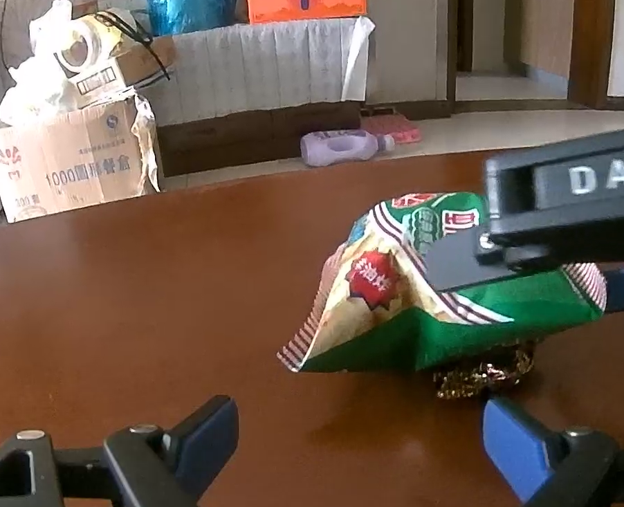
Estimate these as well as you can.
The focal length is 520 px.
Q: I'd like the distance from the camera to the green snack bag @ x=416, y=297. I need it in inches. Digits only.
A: 7.8
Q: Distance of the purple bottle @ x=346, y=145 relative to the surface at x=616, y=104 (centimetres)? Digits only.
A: 189.7
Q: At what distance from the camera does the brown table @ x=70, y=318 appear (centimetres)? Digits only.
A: 29.0
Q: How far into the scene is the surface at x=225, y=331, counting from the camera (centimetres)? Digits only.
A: 27.0
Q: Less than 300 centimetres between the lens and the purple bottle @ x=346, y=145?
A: yes
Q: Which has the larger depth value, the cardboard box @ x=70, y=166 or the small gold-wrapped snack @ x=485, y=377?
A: cardboard box
